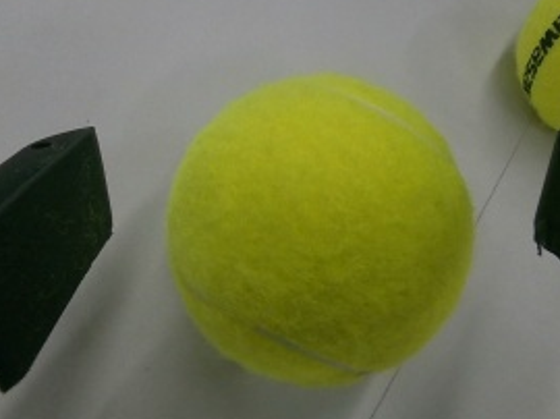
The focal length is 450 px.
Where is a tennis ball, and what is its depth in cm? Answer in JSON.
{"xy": [320, 229], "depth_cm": 7.0}
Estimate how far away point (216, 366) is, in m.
0.118
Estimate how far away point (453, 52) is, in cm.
17.7
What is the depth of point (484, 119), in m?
0.170
